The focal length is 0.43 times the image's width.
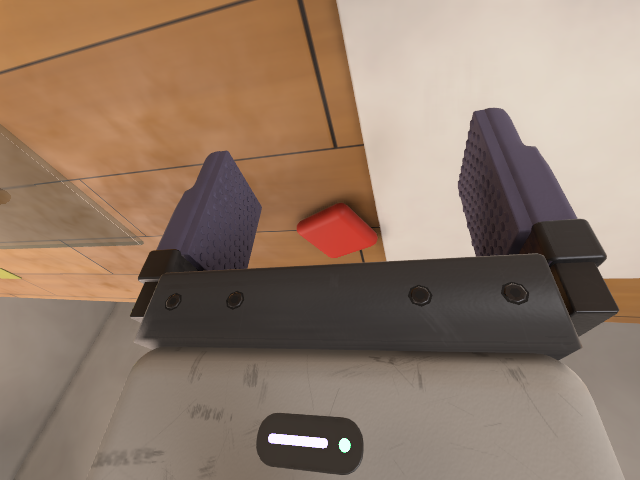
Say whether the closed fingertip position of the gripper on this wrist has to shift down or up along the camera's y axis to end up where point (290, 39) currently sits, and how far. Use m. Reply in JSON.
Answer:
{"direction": "up", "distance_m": 0.062}

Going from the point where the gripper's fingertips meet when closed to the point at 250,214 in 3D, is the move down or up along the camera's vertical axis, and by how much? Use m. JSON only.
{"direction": "down", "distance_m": 0.019}

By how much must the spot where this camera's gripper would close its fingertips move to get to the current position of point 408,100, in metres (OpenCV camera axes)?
(0.033, -0.039, 0.020)

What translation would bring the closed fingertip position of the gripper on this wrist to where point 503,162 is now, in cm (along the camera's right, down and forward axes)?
(4.2, 0.9, -4.2)

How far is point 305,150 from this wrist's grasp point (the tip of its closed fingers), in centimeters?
6.7

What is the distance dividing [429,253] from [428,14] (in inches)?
6.91

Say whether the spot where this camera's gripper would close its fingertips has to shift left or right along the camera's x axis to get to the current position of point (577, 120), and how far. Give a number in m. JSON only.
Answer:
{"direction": "right", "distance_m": 0.115}

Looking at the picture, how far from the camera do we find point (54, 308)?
2197 millimetres

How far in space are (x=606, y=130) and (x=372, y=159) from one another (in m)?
0.116

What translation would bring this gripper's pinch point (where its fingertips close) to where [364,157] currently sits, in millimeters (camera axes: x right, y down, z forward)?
(17, -21, 56)

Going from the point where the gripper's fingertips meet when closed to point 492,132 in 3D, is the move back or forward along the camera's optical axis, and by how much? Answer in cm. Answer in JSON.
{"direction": "back", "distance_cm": 3.4}

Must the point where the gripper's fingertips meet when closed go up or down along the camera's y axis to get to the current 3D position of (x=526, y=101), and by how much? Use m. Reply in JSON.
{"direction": "up", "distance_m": 0.035}

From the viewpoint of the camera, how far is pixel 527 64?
12.7 cm

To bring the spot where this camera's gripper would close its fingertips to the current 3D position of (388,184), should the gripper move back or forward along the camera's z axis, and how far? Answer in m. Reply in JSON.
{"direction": "forward", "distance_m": 0.067}

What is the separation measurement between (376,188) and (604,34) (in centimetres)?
12.1

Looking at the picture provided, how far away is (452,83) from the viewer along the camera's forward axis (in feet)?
0.452

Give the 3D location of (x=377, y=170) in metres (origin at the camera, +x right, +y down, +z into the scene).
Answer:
(0.037, -0.045, 0.186)

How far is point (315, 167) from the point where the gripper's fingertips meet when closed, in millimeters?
72

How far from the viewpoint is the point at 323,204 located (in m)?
0.224

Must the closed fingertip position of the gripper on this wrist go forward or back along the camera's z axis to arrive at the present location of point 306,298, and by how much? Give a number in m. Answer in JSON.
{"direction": "back", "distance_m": 0.060}
